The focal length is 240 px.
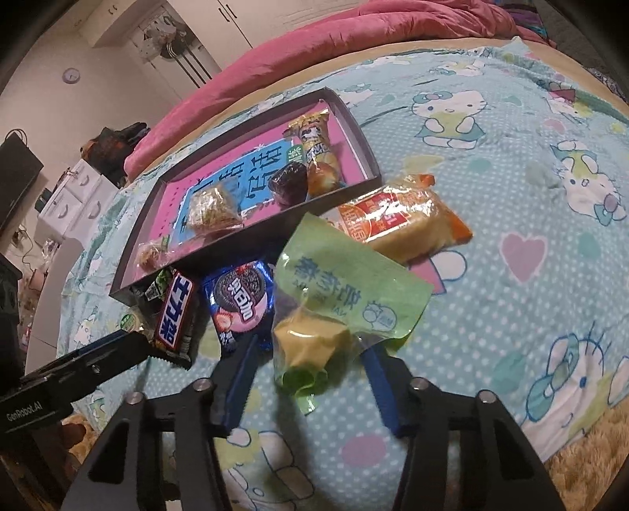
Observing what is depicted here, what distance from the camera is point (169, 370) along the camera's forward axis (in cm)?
16.8

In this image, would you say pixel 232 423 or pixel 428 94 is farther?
pixel 428 94

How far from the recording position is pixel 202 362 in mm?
160

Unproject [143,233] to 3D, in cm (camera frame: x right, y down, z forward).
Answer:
(-23.7, -5.8, 27.7)

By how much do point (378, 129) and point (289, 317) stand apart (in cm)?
20.2

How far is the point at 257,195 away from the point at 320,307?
14.7 centimetres

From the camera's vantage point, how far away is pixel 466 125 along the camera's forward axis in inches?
6.24

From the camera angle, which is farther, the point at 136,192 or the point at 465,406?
the point at 136,192

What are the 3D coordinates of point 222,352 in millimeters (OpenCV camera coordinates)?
(-55, 48, 137)

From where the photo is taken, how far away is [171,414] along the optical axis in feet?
0.206

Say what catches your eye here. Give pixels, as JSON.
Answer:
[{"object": "blue cartoon-cat bedspread", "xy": [531, 165]}]

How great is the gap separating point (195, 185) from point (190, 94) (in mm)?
3350

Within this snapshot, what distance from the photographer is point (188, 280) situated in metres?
0.165

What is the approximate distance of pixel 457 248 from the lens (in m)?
0.115

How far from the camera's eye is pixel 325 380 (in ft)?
0.380

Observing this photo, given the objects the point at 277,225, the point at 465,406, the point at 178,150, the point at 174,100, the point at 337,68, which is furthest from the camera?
the point at 174,100

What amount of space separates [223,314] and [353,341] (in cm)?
8.2

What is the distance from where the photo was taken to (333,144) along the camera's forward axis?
0.209 m
